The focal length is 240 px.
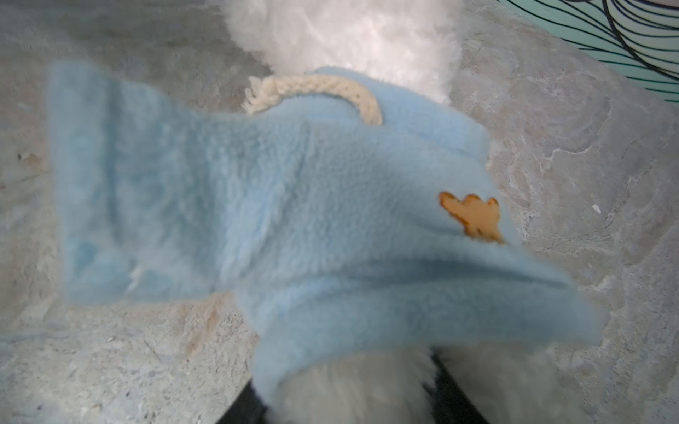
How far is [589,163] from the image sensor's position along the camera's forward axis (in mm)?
236

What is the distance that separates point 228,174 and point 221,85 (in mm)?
175

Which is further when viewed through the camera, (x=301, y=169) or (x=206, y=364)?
(x=206, y=364)

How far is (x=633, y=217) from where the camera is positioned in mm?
217

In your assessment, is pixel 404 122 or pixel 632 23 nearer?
pixel 404 122

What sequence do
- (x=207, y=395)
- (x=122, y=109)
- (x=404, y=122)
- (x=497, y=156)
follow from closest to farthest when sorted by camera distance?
(x=122, y=109), (x=404, y=122), (x=207, y=395), (x=497, y=156)

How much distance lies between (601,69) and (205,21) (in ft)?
1.574

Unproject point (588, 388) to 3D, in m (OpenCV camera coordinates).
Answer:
(0.149, 0.105, 0.148)

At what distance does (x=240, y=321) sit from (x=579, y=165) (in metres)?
0.315

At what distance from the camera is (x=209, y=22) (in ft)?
0.698

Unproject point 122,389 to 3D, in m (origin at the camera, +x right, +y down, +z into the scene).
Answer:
(-0.104, 0.077, 0.109)

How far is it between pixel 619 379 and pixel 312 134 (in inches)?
9.42

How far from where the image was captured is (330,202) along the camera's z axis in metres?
0.060

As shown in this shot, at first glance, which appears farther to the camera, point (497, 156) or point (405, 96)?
point (497, 156)

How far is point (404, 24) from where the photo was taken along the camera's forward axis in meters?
0.108

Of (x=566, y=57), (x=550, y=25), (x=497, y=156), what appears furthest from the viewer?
(x=550, y=25)

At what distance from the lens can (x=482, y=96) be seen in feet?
0.805

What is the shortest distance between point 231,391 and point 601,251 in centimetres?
27.9

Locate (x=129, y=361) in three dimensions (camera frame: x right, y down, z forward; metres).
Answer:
(-0.104, 0.068, 0.113)

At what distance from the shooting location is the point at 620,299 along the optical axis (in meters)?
0.179

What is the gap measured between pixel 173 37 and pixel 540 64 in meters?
0.394

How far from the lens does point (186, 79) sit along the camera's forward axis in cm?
18.3

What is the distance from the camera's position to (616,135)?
0.265 meters
